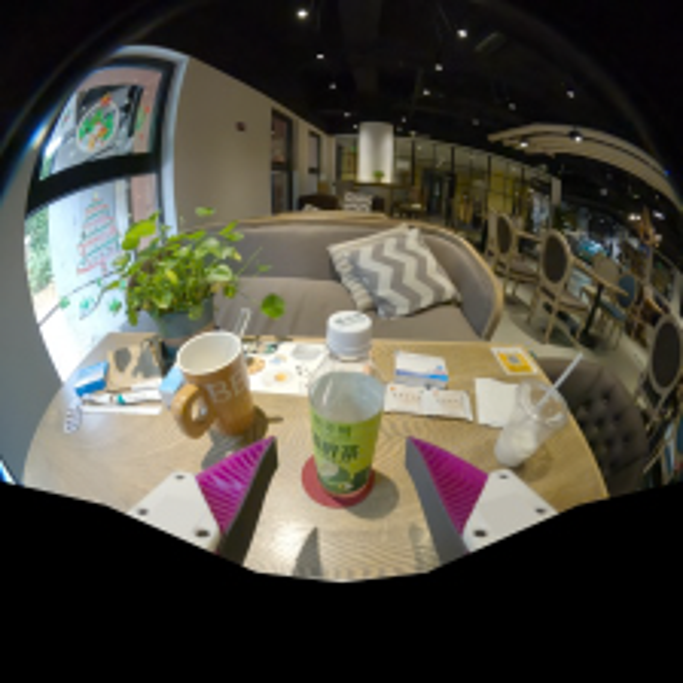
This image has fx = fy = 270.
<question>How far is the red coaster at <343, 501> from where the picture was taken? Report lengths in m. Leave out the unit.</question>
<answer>0.27</answer>
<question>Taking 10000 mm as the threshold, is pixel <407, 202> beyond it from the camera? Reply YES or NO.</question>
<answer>NO</answer>
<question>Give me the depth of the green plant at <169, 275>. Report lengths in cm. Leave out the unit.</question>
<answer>36</answer>
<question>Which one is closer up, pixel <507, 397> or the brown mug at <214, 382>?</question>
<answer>brown mug at <214, 382></answer>
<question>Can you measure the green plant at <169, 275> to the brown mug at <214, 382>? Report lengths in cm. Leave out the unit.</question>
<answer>22</answer>
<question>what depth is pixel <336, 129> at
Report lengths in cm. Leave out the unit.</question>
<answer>435</answer>
